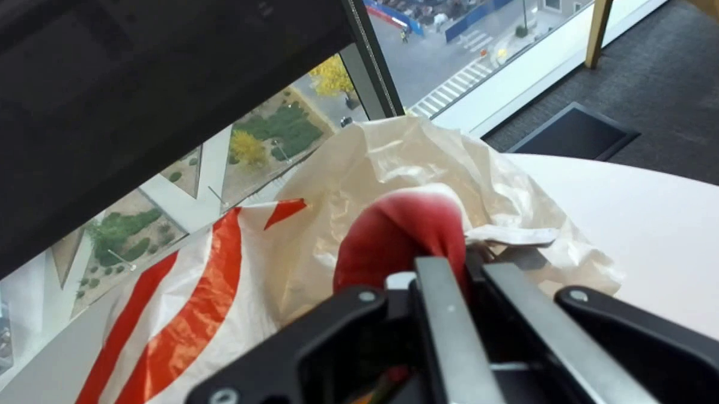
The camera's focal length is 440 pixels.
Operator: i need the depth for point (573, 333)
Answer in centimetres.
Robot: 9.6
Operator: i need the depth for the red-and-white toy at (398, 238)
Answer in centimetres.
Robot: 15.3
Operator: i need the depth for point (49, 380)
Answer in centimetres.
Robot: 51.2
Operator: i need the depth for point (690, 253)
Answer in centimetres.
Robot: 32.9
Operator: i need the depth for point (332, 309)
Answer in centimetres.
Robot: 11.0
